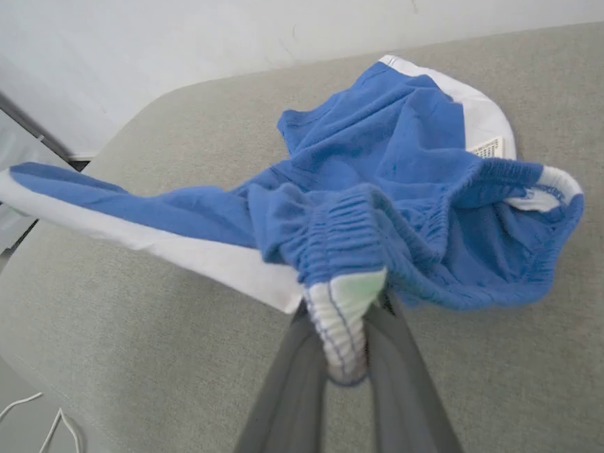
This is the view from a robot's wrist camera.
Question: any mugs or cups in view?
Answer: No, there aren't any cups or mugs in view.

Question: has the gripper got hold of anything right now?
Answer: Yes, some fabric.

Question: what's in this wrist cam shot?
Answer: A gripper is holding part of a crumpled blue and white piece of clothing over a grey-beige surface.

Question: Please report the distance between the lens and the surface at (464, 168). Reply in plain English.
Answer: Around 19.0 cm.

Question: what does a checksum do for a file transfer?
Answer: It lets you check that the data arrived without being corrupted.

